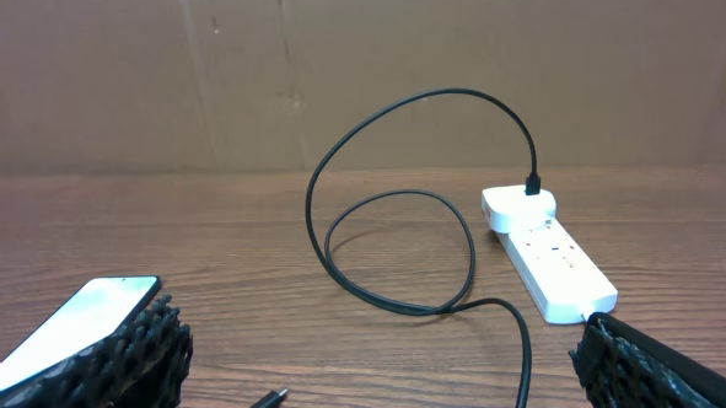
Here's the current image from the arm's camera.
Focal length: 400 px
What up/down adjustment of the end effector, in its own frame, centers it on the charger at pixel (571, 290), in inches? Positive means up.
-5.7
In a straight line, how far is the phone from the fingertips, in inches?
15.1
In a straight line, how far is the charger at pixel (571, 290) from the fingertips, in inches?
11.1
